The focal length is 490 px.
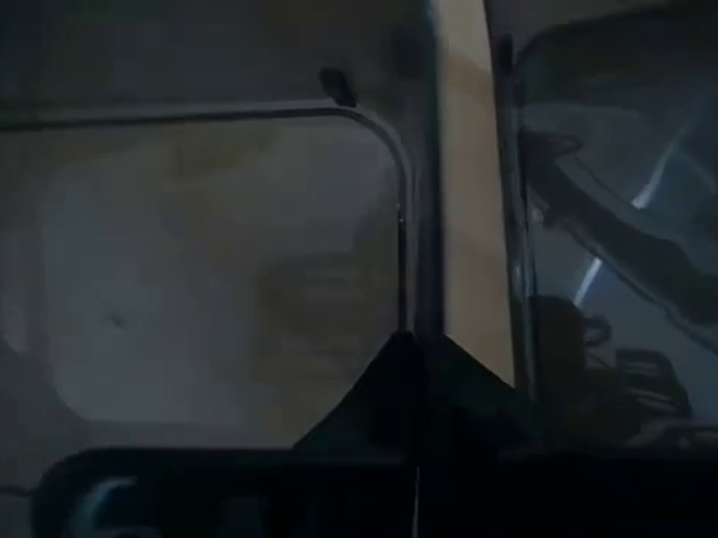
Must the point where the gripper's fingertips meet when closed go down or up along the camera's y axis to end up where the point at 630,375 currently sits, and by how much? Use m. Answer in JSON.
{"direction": "down", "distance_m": 0.021}

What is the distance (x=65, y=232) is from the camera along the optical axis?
0.27 metres

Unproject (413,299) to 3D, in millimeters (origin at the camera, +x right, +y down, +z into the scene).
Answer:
(24, 13, 207)

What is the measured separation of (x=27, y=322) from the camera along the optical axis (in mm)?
269

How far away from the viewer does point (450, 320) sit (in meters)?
0.20

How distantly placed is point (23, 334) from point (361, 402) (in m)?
0.27

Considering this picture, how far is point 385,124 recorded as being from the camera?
0.22 metres

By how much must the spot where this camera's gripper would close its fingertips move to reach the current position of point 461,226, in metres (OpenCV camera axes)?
(0.028, -0.038, 0.094)

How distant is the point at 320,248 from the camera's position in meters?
0.22

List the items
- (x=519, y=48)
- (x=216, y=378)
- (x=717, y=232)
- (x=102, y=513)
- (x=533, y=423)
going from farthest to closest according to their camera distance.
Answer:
(x=216, y=378), (x=519, y=48), (x=717, y=232), (x=533, y=423), (x=102, y=513)

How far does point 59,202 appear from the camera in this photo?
27.1 centimetres

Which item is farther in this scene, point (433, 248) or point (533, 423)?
point (433, 248)

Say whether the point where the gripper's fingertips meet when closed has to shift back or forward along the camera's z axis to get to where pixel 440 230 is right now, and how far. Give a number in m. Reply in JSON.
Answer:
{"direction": "forward", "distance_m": 0.097}

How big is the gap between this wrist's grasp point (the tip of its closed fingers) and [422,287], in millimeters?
99

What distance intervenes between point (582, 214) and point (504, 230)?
0.03 meters

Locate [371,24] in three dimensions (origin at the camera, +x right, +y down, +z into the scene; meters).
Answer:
(0.006, -0.115, 0.228)

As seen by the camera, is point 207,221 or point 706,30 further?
point 207,221

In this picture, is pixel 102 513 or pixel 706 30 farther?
pixel 706 30

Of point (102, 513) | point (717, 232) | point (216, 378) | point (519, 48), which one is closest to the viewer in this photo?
point (102, 513)

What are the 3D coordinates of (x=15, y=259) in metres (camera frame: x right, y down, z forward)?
(-0.191, -0.005, 0.276)

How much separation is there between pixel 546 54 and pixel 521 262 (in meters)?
0.09

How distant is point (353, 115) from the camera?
226mm

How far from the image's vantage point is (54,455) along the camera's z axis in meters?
0.25

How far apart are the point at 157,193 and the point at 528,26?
0.637ft

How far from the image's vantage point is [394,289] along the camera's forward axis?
211 mm

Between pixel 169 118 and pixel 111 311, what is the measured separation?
10.4 cm

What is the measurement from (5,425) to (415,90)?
0.901 feet
